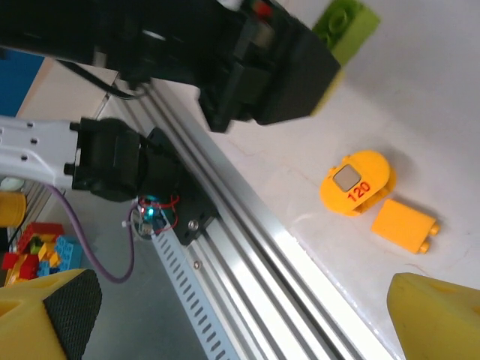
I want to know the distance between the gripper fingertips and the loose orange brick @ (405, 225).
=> about 19.2 centimeters
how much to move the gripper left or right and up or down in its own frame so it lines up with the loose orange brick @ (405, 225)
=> 13.1 centimeters to the right, 6.5 centimeters down
